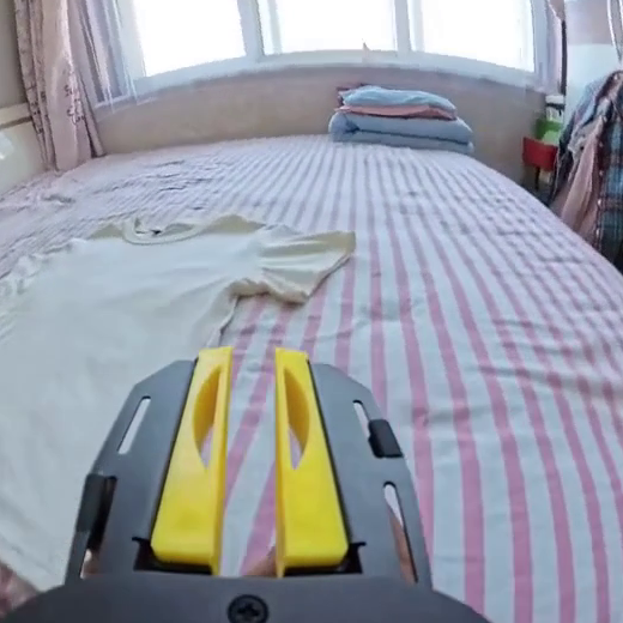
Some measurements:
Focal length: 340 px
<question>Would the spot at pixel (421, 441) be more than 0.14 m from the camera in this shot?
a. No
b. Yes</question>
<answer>b.</answer>
